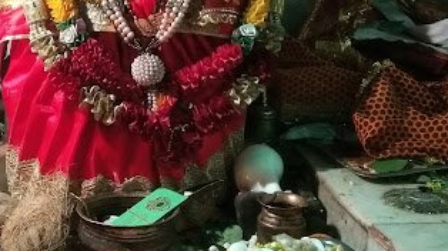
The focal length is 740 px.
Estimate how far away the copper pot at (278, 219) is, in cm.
256.1
